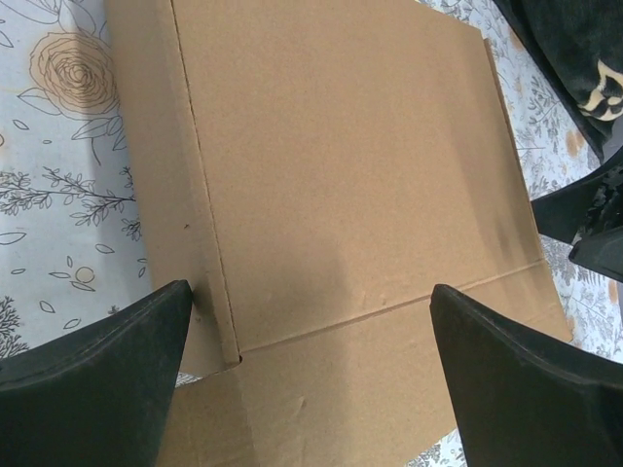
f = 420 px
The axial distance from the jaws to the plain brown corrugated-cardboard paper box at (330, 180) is 57 mm.
